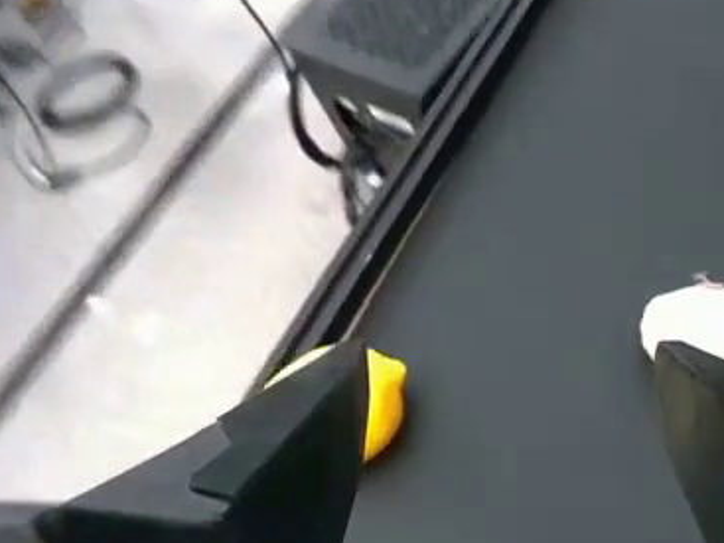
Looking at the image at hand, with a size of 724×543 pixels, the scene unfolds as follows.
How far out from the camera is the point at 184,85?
6.232 feet

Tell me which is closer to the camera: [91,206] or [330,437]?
[330,437]

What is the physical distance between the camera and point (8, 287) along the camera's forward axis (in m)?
1.76

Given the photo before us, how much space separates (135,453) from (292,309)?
0.43m

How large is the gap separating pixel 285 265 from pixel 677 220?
121.4 cm

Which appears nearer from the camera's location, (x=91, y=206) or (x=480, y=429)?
(x=480, y=429)

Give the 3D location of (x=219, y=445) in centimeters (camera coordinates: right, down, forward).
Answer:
(-1.5, 1.9, 7.5)

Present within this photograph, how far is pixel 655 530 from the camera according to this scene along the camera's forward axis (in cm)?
24.3

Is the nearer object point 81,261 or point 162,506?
point 162,506

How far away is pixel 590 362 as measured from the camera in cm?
28.3

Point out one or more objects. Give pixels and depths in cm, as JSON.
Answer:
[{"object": "white garlic", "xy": [705, 324], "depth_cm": 23.5}]

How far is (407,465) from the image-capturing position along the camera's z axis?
11.51 inches

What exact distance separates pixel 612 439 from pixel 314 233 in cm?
124.6

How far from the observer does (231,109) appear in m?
1.78

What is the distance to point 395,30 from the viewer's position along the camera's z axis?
84.4 centimetres

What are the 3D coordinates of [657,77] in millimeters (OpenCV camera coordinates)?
(168, -110, 341)

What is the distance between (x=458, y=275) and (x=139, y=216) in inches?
59.56

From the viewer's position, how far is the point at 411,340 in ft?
1.05
